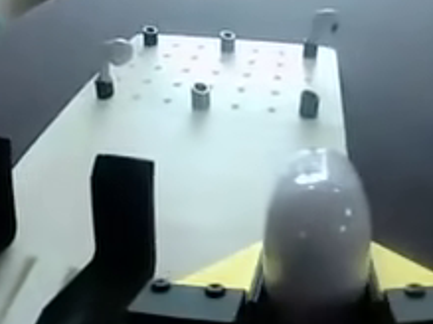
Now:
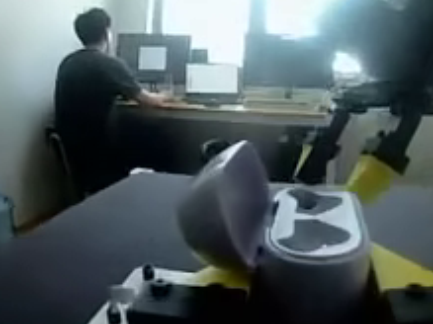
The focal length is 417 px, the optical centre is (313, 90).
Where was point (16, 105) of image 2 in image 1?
out of view
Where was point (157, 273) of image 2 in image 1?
[156, 42]
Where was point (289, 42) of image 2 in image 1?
out of view
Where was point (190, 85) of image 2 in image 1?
out of view
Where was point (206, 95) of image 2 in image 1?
out of view
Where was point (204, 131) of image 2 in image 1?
out of view
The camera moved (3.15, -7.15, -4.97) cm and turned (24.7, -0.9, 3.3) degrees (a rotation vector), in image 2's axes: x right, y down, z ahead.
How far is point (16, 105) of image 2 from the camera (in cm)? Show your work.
In image 1: out of view, so can't triangulate
Depth: about 183.6 cm
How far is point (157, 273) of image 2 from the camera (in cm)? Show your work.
In image 1: (156, 42)
Lens distortion: too large to triangulate
Depth: about 35.2 cm
